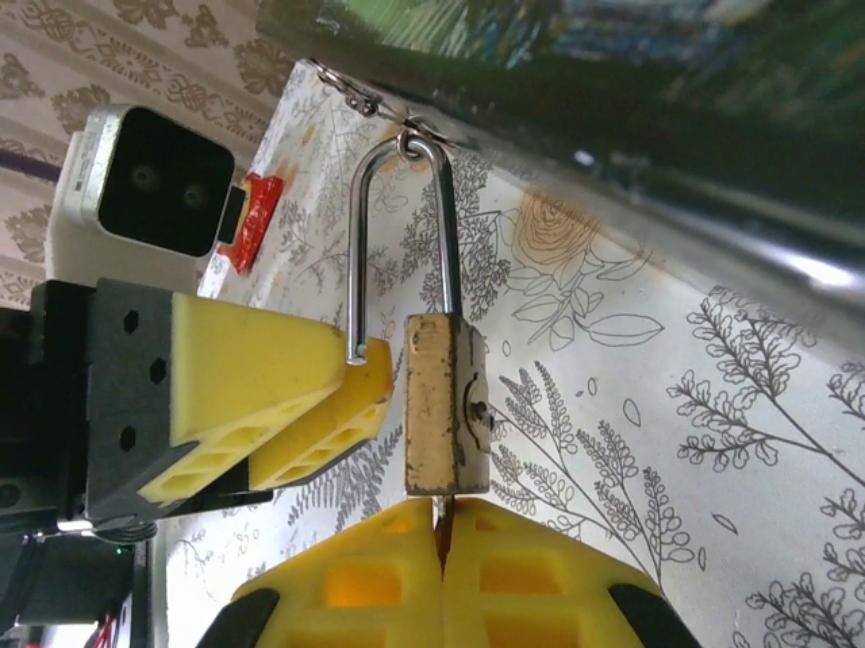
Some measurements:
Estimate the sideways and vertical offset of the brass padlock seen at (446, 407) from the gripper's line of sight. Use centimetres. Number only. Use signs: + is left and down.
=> +0.0, -2.8
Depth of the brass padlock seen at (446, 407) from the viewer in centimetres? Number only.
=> 7.8
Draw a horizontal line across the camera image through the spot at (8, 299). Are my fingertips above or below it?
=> below
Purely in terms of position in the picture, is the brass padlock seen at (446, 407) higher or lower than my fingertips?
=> higher
